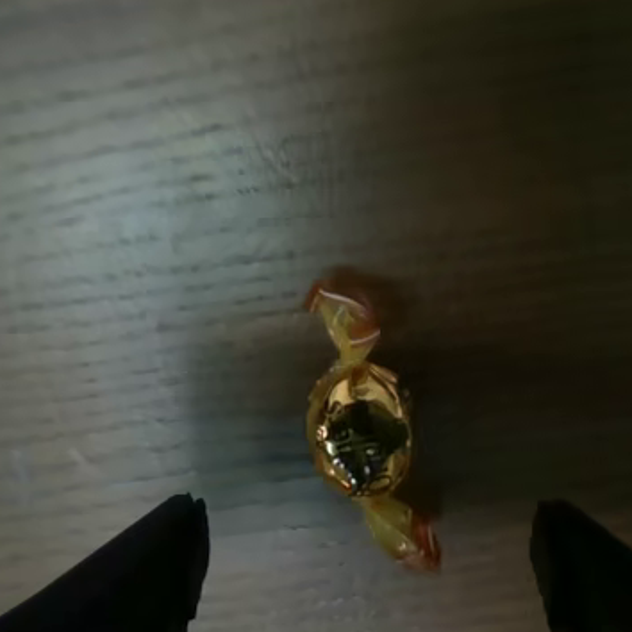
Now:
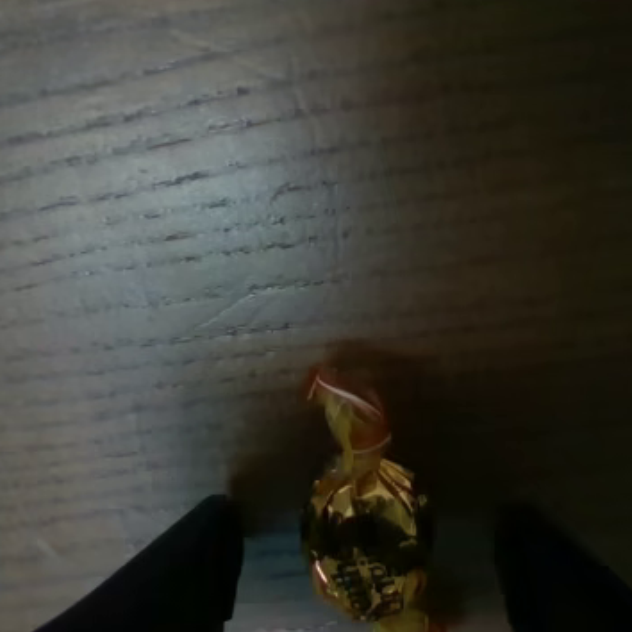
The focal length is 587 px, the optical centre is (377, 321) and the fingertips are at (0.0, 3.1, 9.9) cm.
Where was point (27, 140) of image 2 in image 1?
[75, 97]
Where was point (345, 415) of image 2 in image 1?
[342, 319]
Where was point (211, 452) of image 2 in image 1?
[223, 368]
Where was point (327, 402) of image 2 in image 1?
[326, 313]
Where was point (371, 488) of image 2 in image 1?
[364, 381]
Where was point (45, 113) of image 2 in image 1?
[91, 74]
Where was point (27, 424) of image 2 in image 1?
[65, 343]
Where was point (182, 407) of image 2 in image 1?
[200, 327]
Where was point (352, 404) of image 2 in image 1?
[347, 306]
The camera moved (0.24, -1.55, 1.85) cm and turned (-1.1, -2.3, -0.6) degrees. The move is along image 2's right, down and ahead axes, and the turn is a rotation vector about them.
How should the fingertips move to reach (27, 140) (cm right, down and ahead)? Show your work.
Match in image 1: (75, 97)
Lens distortion: small
Without the rotation = (75, 97) rotated by (1.1, 2.3, 0.6) degrees = (104, 86)
Parallax in x = 104 - 27 = 77 px
Pixels from centre = 104 - 377 = -273 px
Depth = (focal length * move right - pixels from centre * move ahead) / parallax = (587 * 0.24 - (-273) * 1.85) / 77 = (140.88 - (-505.05)) / 77 = 645.93 / 77 = 8.4 cm
Right of the camera = (x - centre x) * depth / focal length = (27 - 377) * 8.4 / 587 = -5.0 cm
Down from the camera = (y - centre y) * depth / focal length = (140 - 321) * 8.4 / 587 = -2.6 cm
Offset = (right, down, depth) - fingertips = (-5.0, -2.6, 8.4) - (0.0, 3.1, 9.9) = (-5.0, -5.7, -1.5) cm
Between the fingers? no
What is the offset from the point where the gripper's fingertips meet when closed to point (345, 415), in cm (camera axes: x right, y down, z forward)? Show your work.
Match in image 1: (342, 319)
Lens distortion: small
Without the rotation = (342, 319) rotated by (1.1, 2.3, 0.6) degrees = (366, 307)
Parallax in y = 307 - 415 = -108 px
Pixels from centre = 307 - 321 = -14 px
Depth = (focal length * move down - pixels from centre * move ahead) / parallax = (587 * (-1.55) - (-14) * 1.85) / (-108) = (-909.85 - (-25.9)) / (-108) = -883.95 / (-108) = 8.2 cm
Right of the camera = (x - centre x) * depth / focal length = (345 - 377) * 8.2 / 587 = -0.4 cm
Down from the camera = (y - centre y) * depth / focal length = (415 - 321) * 8.2 / 587 = 1.3 cm
Offset = (right, down, depth) - fingertips = (-0.4, 1.3, 8.2) - (0.0, 3.1, 9.9) = (-0.4, -1.8, -1.7) cm
Between the fingers? no
